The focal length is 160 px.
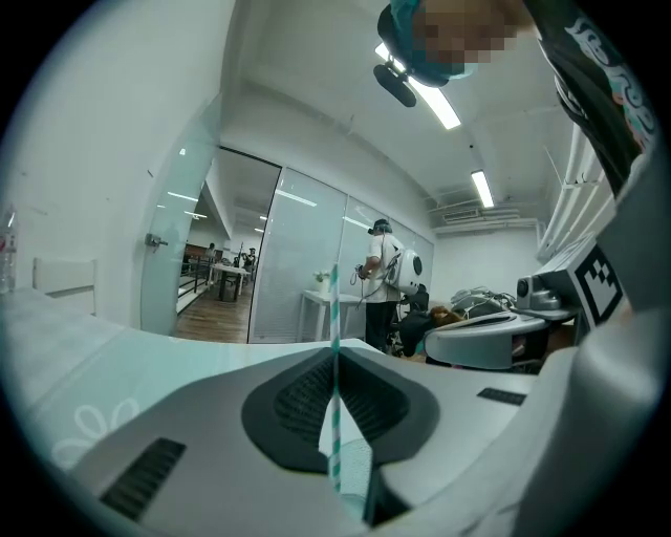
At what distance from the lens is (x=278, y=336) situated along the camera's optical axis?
75.18 inches

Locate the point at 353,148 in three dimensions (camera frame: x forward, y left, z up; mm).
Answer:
(2496, -361, 2169)

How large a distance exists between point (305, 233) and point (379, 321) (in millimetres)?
1429

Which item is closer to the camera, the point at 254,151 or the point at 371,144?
the point at 254,151

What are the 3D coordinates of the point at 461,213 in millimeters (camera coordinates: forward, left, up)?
(3299, -3265, 1365)

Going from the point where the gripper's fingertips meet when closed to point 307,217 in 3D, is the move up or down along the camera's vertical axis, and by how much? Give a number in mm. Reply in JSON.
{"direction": "up", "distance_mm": 726}

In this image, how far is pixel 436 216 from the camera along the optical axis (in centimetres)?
417.9

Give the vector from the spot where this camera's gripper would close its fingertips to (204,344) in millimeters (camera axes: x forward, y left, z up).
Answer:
(217, 351, -154)

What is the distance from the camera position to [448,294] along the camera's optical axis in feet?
12.587

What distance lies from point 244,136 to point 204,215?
1.852 meters

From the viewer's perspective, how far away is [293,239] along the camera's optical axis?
6.552 feet

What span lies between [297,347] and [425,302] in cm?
274.2

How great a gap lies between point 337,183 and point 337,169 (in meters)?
0.253

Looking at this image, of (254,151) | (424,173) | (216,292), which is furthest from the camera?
(216,292)

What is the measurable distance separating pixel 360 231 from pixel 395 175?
6.038 feet

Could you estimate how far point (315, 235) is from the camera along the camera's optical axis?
2.166 metres

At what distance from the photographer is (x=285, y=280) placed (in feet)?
6.419

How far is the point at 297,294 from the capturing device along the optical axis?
2038mm

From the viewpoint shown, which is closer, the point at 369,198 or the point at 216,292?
the point at 369,198

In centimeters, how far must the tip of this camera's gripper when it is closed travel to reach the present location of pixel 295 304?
203.8

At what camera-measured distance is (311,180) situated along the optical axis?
2108 mm

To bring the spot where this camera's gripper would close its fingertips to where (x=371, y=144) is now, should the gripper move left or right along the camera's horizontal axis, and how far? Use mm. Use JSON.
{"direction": "right", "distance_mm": 659}

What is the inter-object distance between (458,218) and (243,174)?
474.8cm

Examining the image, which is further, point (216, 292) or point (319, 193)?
point (216, 292)

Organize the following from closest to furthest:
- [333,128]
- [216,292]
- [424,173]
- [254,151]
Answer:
[254,151] < [333,128] < [424,173] < [216,292]

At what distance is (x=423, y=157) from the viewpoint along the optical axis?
240.2 centimetres

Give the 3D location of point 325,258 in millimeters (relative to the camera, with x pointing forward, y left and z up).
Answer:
(2257, 123, 117)
